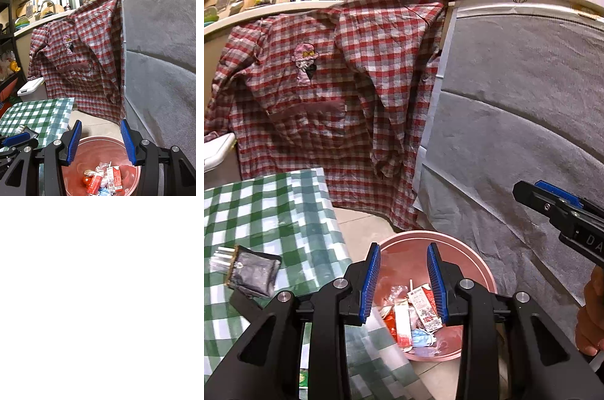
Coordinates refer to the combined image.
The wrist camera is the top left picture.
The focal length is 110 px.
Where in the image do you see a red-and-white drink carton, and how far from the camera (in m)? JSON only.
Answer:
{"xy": [115, 178], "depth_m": 0.337}

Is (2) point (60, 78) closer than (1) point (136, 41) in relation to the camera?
No

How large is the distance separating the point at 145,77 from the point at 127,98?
189 millimetres

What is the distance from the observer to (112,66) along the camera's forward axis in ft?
1.45

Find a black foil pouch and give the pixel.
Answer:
[29, 132]

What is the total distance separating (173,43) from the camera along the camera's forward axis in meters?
0.11

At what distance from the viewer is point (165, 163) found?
0.06 meters

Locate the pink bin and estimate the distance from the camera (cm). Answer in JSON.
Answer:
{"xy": [118, 147], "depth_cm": 33.4}

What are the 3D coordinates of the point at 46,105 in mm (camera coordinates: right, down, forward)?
(-268, 37, 503)

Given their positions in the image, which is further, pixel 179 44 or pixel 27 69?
pixel 27 69

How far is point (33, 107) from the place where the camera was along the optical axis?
499 mm

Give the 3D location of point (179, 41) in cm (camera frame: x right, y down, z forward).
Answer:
(11.1, -7.8, 9.6)

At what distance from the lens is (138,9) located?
17.7cm

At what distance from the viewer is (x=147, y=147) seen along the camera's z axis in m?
0.07

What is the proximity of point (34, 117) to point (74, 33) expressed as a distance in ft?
1.69

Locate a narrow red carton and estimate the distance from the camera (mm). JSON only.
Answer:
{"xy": [94, 183], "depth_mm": 332}

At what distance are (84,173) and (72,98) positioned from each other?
37.2cm

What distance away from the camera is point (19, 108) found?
0.50 metres

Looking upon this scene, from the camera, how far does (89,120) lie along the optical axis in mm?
816

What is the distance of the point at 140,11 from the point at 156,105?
0.23 meters
